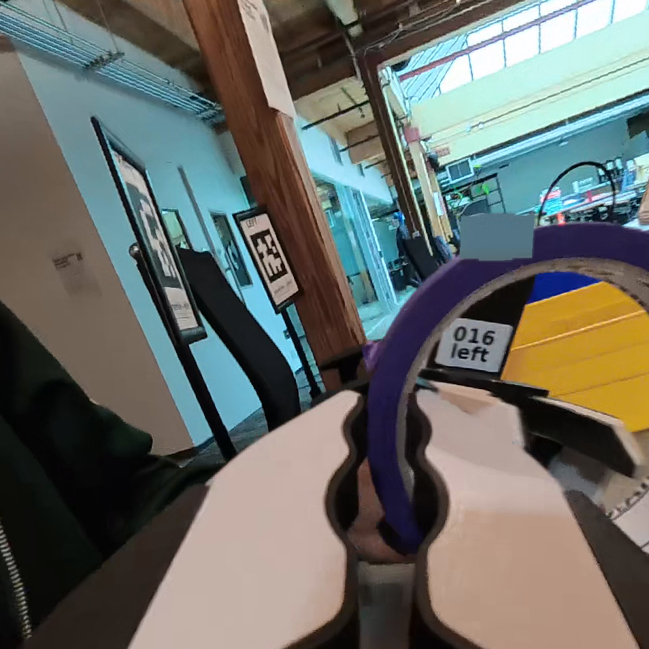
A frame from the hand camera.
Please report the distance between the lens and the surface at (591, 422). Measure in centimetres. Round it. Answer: 20 centimetres
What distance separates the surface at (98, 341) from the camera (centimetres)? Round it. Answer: 424 centimetres
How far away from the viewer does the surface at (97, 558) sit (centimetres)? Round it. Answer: 36 centimetres
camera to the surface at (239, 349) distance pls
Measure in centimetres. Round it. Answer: 119 centimetres
